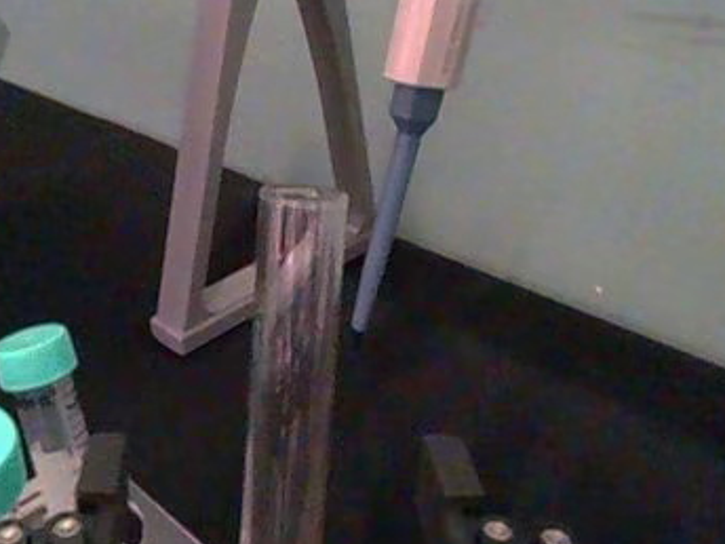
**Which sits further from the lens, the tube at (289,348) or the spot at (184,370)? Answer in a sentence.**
Between the tube at (289,348) and the spot at (184,370), the one that lies farther from the camera is the spot at (184,370).

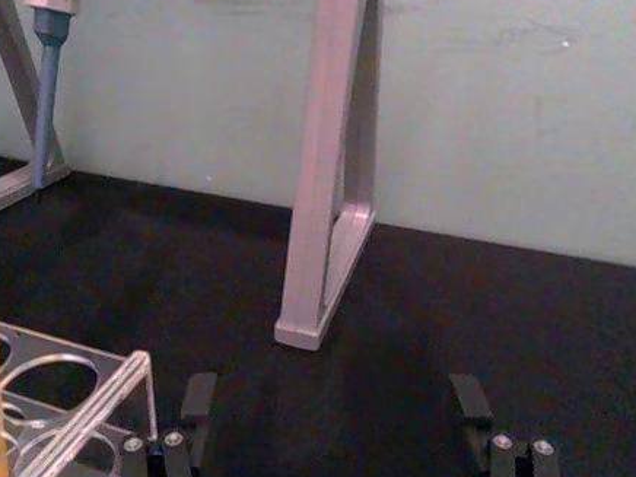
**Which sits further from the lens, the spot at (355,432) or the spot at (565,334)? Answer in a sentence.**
Between the spot at (355,432) and the spot at (565,334), the one that lies farther from the camera is the spot at (565,334).

